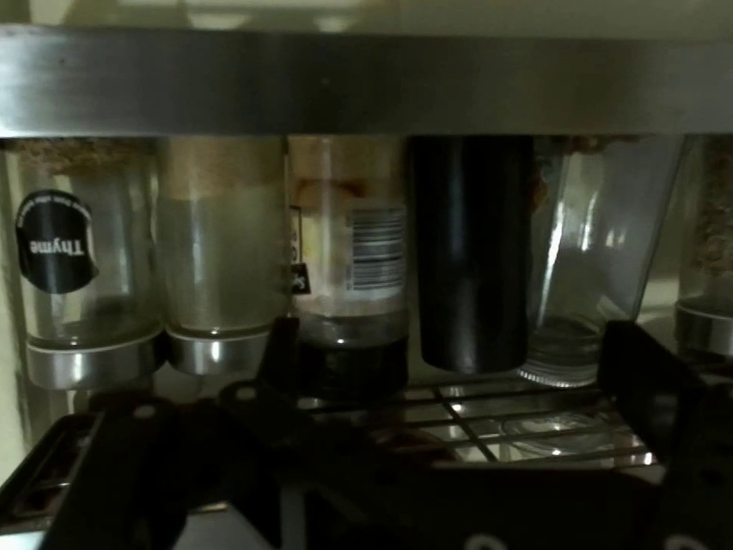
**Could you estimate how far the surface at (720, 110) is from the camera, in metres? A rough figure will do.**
0.16 m

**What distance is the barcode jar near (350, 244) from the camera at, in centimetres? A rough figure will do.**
19 cm

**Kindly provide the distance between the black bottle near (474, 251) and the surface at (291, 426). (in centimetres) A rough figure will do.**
11 cm

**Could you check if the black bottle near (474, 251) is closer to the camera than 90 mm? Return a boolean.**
false

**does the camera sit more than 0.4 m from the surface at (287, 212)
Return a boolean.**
false

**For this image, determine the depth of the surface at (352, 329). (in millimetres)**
192 mm

